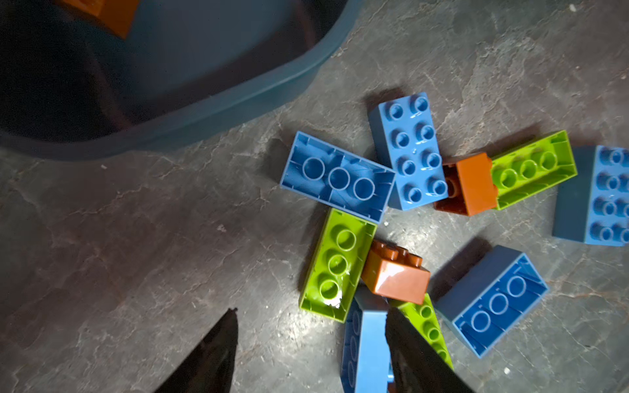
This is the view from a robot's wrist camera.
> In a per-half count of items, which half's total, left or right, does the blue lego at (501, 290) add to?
right
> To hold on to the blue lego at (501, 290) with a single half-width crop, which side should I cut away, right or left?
left
